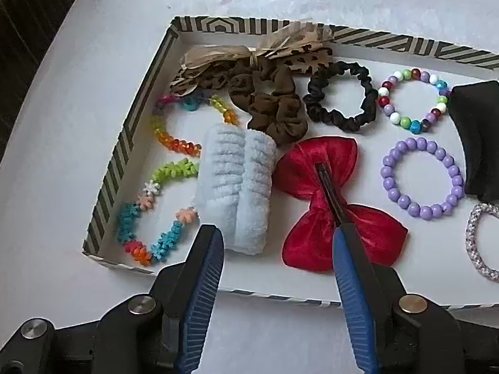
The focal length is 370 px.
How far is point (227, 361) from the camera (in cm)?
20.3
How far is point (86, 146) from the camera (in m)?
0.285
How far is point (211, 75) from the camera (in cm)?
30.2
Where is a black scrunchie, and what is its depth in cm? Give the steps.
Position in the image: (316, 85)
Endpoints: (308, 83), (377, 106)
Size in the image = sqrt((377 - 308)**2 + (106 - 83)**2) = 73 px
Physical size ~ 6.0 cm
Depth = focal length * physical size / size in the image = 370 * 6.0 / 73 = 30.4 cm
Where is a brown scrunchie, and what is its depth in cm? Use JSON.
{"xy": [277, 112], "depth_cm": 28.1}
